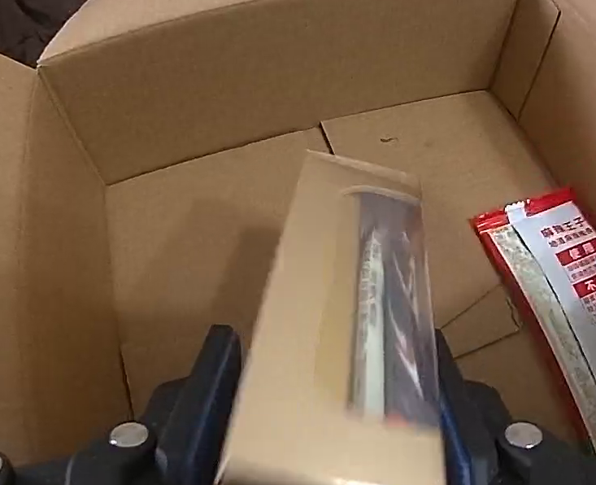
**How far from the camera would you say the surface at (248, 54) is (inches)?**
8.1 in.

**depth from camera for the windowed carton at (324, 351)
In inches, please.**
3.5 in.

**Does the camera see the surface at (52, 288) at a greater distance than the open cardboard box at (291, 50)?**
No.

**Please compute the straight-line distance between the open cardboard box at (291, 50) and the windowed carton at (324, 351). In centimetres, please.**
16.3 cm.

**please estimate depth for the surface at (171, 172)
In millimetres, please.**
251 mm.

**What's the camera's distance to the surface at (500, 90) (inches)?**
10.3 in.

